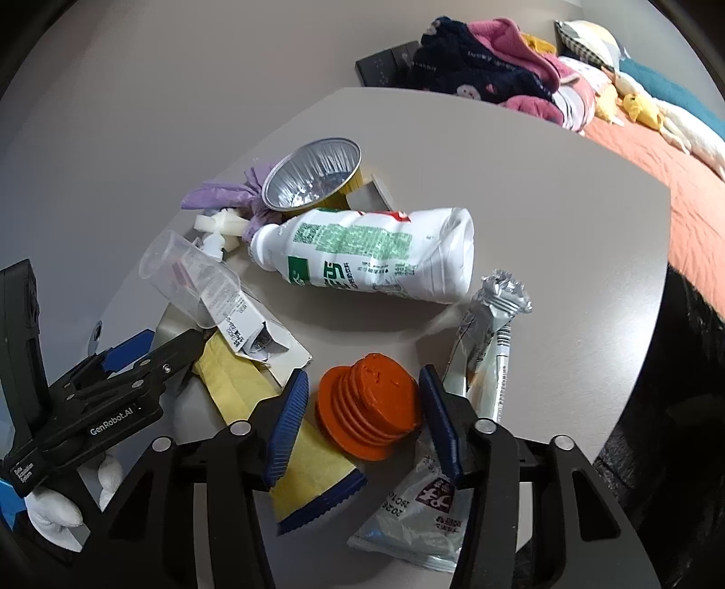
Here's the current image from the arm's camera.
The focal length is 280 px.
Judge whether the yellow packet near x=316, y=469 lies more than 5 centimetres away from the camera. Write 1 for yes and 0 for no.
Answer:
1
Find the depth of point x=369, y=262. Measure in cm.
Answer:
Approximately 12.3 centimetres
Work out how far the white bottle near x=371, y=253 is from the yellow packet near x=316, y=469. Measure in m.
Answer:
Approximately 0.098 metres
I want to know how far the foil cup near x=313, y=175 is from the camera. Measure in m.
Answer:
Approximately 0.215 metres
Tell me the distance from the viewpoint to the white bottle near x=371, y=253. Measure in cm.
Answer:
Approximately 12.4 centimetres
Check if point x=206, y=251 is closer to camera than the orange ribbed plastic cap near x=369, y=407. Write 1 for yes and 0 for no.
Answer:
0
